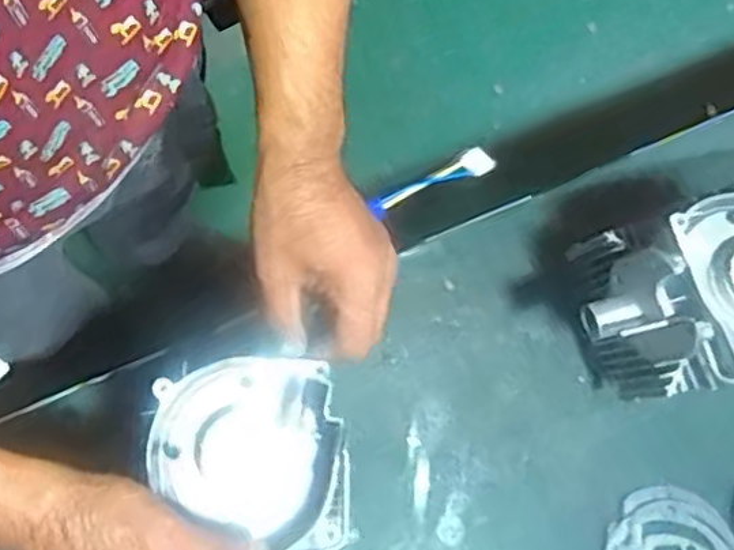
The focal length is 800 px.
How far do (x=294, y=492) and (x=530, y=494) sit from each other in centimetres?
24.5

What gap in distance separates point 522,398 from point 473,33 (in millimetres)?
1033

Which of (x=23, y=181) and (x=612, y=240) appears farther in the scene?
(x=612, y=240)

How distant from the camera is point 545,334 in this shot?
2.390ft

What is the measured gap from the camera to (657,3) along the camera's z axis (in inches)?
64.51

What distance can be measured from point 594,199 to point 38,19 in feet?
1.938

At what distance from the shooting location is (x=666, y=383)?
2.028 feet

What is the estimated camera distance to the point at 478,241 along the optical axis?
2.440ft

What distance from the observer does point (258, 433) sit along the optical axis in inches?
21.01

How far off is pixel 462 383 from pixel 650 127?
1045 millimetres

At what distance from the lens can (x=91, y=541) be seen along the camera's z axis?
1.317ft

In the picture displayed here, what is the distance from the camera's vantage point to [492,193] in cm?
145.5

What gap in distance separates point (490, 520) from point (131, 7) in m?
0.521

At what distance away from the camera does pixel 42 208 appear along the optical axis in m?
0.377

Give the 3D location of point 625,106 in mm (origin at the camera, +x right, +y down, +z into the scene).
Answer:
(482, -326, 1590)

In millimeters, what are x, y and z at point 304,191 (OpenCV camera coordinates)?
(-38, -50, 474)

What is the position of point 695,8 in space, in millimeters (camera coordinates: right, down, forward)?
(634, -528, 1634)

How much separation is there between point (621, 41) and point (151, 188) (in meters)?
1.146

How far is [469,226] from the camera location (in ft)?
2.460
